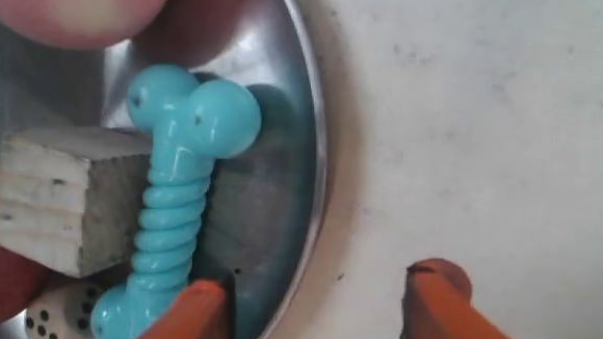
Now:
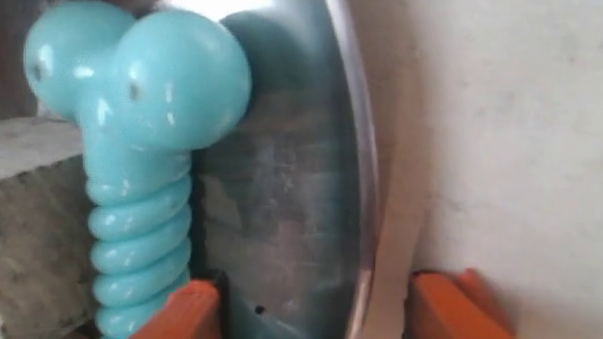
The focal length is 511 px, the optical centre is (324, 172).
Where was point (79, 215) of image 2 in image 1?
[137, 191]
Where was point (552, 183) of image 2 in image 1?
[416, 204]
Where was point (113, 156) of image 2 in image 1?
[172, 156]
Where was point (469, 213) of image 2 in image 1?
[373, 217]
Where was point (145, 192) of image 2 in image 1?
[184, 181]
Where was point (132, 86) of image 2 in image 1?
[197, 118]
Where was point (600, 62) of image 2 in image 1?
[443, 143]
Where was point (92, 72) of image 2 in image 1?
[172, 106]
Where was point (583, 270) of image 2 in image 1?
[428, 255]
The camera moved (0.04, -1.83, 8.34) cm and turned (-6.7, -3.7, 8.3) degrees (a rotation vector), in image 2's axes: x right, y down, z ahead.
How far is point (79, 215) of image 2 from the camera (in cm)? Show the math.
Match in image 1: (137, 191)
Lens distortion: small
Corrected for the turn = (137, 191) rotated by (6.7, 3.7, -8.3) degrees = (174, 155)
Parallax in x = 174 - 79 = 95 px
Pixels from centre = 174 - 324 = -150 px
Depth = (focal length * move right - pixels from centre * move ahead) / parallax = (511 * 0.04 - (-150) * 8.34) / 95 = (20.44 - (-1251)) / 95 = 1271.44 / 95 = 13.4 cm
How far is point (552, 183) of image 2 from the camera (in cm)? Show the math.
Match in image 1: (416, 204)
Lens distortion: small
Corrected for the turn = (416, 204) rotated by (6.7, 3.7, -8.3) degrees = (450, 128)
Parallax in x = 450 - 552 = -102 px
Pixels from centre = 450 - 324 = 126 px
Depth = (focal length * move right - pixels from centre * move ahead) / parallax = (511 * 0.04 - 126 * 8.34) / (-102) = (20.44 - 1050.84) / (-102) = -1030.4 / (-102) = 10.1 cm
